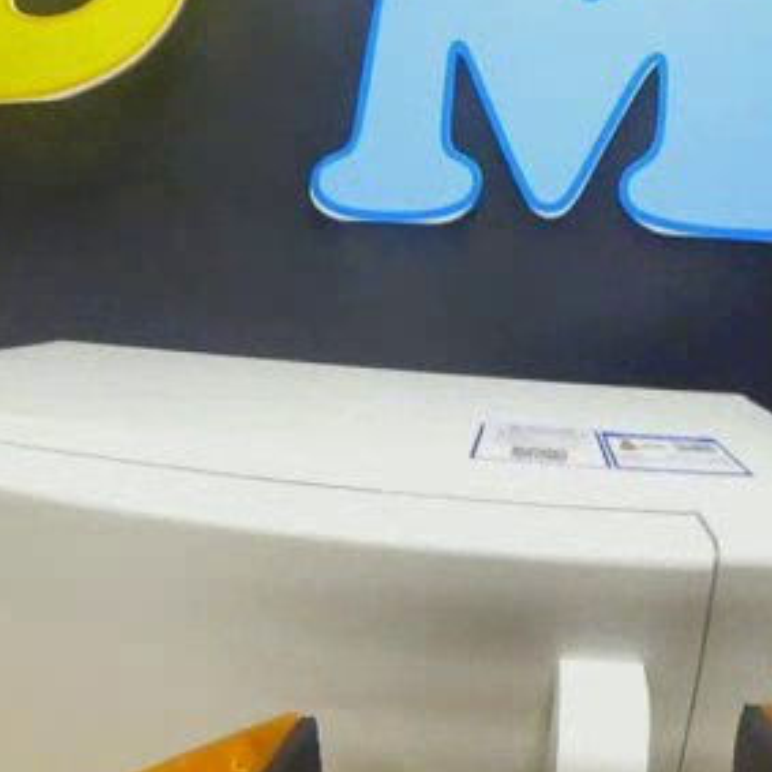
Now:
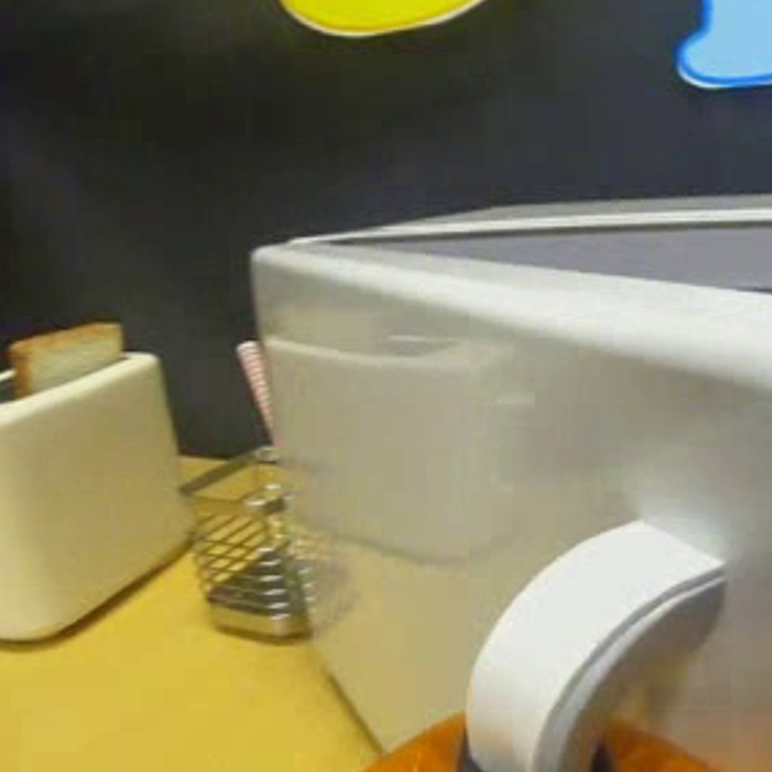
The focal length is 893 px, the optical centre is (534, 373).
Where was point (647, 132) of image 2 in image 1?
[266, 263]
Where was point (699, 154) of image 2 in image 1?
[321, 298]
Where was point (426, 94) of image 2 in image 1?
[43, 179]
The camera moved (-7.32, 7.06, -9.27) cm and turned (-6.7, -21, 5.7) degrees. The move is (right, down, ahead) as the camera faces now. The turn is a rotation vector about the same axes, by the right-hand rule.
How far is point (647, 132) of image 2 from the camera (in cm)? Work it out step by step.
Same point in image 1: (266, 263)
Lens distortion: too large to triangulate
Depth by eye ≈ 68.2 cm
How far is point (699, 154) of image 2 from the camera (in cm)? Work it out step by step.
Same point in image 1: (321, 298)
Lens distortion: too large to triangulate
Depth by eye ≈ 67.1 cm
